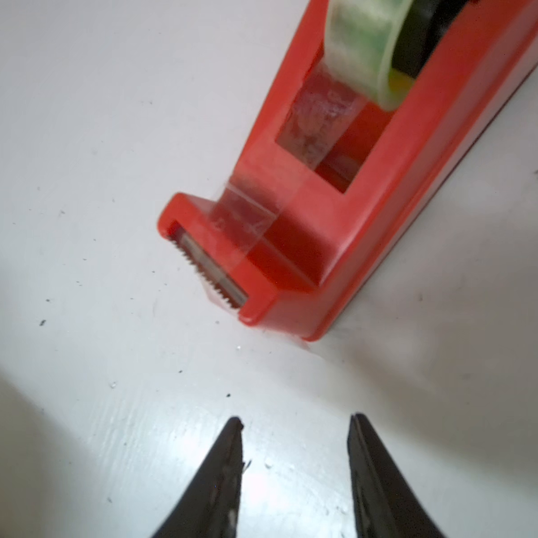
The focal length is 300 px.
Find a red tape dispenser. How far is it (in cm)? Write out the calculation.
Pixel: (347, 200)
Edge pixels: (282, 62), (440, 187)
Size in the image = sqrt((440 - 282)**2 + (187 - 62)**2) = 201 px
Physical size ~ 6.7 cm
Distance = focal length * physical size / size in the image = 300 * 6.7 / 201 = 10.0 cm
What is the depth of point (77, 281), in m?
0.18
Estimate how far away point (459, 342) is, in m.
0.12
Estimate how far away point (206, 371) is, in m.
0.15
